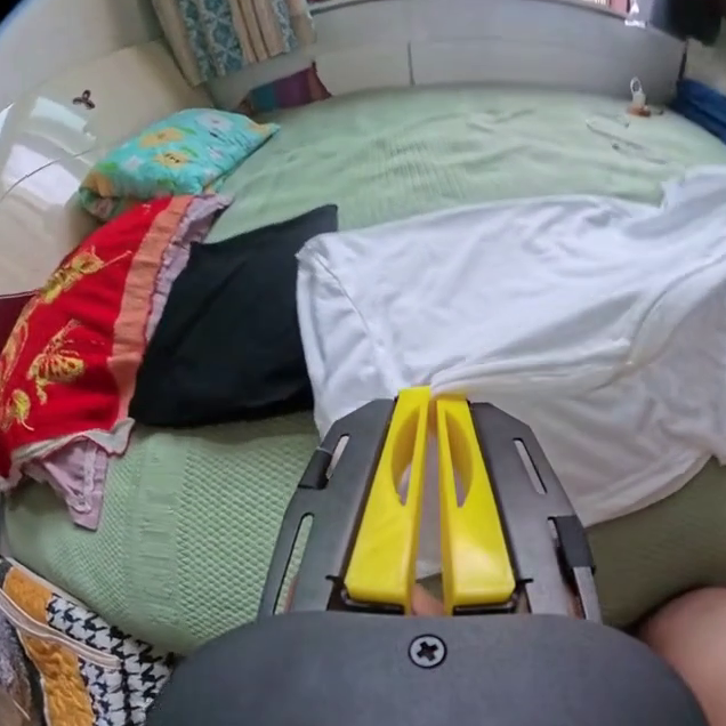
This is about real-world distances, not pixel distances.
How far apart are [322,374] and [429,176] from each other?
1.229 ft

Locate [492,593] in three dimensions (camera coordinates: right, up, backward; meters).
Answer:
(0.025, -0.048, -0.052)

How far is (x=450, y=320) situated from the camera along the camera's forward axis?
10.57 inches

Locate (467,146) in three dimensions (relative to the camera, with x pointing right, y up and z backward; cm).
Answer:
(16.8, 40.4, -49.9)

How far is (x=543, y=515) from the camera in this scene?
0.064 metres

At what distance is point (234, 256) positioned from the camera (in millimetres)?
431

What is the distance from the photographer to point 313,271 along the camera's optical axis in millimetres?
315

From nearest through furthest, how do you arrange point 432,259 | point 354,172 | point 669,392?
point 669,392 → point 432,259 → point 354,172

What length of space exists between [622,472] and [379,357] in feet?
0.677

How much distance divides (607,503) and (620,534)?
2.7 cm

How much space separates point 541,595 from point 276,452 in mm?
244

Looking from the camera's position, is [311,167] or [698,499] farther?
[311,167]

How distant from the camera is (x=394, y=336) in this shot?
0.268 m

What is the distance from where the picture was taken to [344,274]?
307mm

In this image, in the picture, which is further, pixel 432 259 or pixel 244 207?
pixel 244 207

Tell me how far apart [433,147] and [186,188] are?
478 millimetres

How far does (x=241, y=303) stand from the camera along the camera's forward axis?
360mm

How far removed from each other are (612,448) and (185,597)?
0.377 metres

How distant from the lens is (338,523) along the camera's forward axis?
72mm

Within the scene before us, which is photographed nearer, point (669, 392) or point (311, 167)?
point (669, 392)

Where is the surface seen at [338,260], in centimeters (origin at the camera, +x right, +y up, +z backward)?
(-2.7, 10.3, -32.1)

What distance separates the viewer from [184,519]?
0.819ft

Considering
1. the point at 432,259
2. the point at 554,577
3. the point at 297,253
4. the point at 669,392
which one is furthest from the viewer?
the point at 297,253
